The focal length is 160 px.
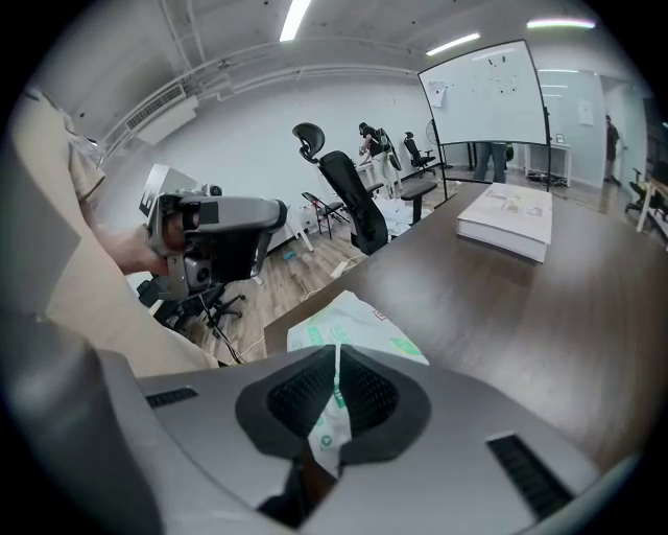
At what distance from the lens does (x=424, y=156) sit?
3.405 meters

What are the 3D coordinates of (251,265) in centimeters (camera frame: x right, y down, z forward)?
(-10.3, -0.4, 17.1)

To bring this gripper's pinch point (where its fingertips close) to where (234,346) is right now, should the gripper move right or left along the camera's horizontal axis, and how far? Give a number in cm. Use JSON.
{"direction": "left", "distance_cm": 106.8}

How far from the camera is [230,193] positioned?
7.339 ft

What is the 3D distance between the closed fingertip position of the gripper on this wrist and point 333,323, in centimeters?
7.5

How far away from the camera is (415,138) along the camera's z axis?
3299 mm

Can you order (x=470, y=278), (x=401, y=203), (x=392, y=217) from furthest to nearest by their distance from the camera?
(x=401, y=203), (x=392, y=217), (x=470, y=278)

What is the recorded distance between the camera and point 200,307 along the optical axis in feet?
4.573

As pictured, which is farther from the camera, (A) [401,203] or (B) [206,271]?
(A) [401,203]

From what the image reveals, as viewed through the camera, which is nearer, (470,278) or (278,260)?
(470,278)

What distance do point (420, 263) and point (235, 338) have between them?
1.895 m

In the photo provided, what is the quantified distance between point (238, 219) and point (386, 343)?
0.177m

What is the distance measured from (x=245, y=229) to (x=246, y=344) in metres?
1.638

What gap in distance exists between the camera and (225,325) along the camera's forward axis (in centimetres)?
169.0

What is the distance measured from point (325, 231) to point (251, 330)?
1.964m

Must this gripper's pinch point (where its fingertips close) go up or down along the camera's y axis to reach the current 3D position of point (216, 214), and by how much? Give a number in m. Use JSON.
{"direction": "up", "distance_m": 0.100}

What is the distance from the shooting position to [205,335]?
66.41 inches

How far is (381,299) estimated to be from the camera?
0.237 metres

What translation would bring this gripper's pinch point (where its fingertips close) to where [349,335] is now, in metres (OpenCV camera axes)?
(0.018, 0.017, 0.052)

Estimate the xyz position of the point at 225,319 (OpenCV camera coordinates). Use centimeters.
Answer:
(-151.4, 67.4, 180.5)

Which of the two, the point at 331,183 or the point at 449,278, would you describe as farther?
the point at 331,183

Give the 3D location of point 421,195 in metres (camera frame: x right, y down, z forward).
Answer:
(0.442, -0.392, 0.744)

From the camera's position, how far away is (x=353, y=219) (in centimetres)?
100.5

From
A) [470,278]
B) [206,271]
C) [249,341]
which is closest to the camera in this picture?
[206,271]

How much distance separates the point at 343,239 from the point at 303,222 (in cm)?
117.6

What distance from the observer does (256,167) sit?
89.12 inches

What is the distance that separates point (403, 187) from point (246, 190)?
323.4 centimetres
